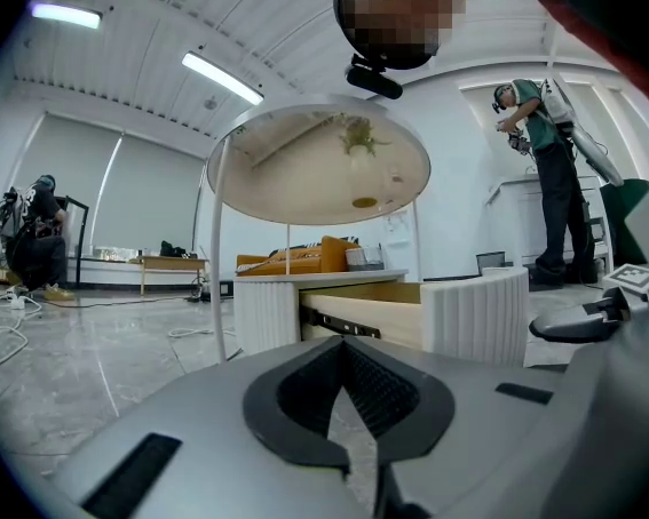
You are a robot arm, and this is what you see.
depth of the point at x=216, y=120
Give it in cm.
228.6 centimetres
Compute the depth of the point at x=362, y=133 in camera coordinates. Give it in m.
0.242 metres
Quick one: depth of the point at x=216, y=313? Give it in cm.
21.3 centimetres
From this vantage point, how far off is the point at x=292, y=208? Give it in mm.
555 millimetres
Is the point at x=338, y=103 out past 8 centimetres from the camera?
yes
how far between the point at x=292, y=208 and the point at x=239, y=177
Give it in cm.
21.9 centimetres
